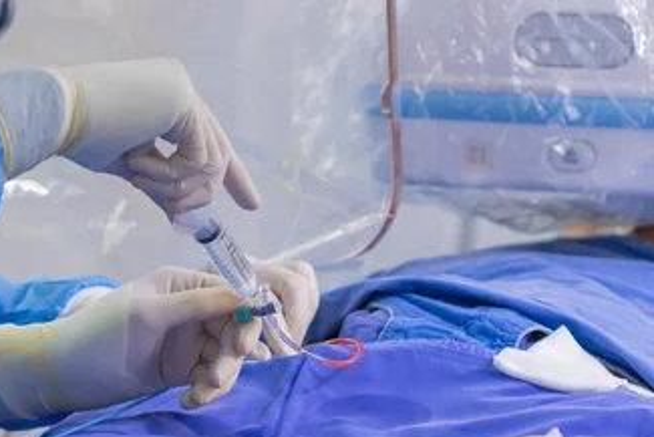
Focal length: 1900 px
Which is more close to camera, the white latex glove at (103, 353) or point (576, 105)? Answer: The white latex glove at (103, 353)
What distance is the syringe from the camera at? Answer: Approximately 1.24 m
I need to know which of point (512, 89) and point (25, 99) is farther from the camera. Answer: Point (512, 89)
